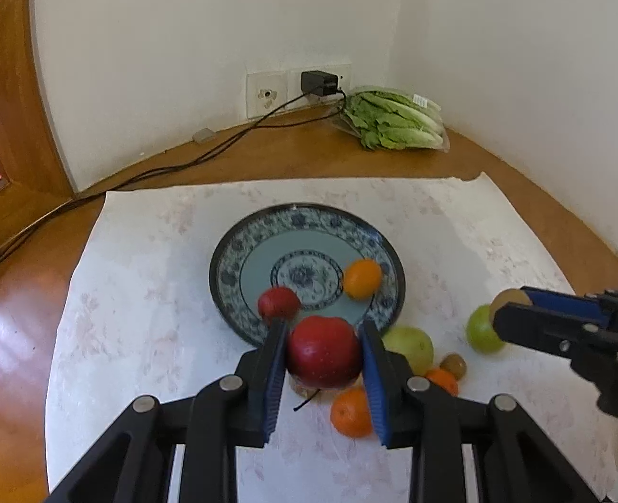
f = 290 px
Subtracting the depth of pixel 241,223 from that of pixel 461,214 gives 7.3cm.
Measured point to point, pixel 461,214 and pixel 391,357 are 33.4cm apart.
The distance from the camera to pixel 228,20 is 34.2cm.
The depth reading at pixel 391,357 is 9.4cm.
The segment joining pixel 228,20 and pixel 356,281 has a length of 43.4cm.
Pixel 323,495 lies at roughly 14.9cm from the camera.
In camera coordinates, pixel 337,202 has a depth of 35.6cm.
